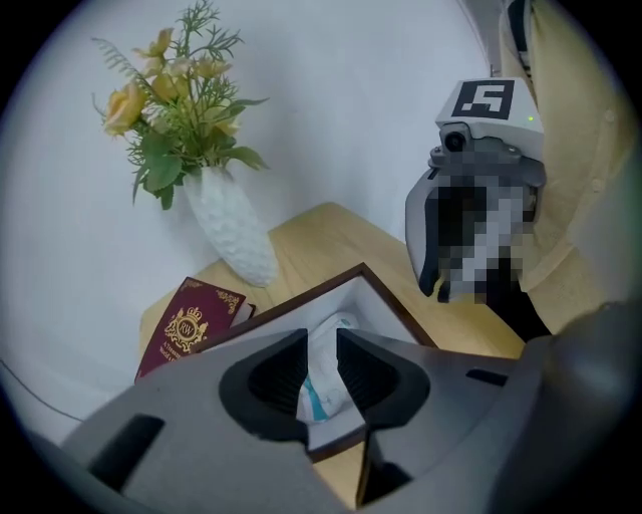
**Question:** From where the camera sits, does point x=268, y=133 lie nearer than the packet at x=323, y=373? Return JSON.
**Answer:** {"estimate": false}

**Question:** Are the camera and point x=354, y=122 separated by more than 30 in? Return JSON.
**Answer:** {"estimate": false}

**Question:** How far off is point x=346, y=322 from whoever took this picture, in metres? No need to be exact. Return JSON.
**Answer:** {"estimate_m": 0.18}

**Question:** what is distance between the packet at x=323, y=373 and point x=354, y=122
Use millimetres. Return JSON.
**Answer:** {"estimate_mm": 516}

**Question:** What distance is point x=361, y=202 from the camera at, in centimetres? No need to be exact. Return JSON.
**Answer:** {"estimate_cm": 52}

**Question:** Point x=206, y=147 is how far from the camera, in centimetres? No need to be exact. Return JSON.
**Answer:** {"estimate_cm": 10}

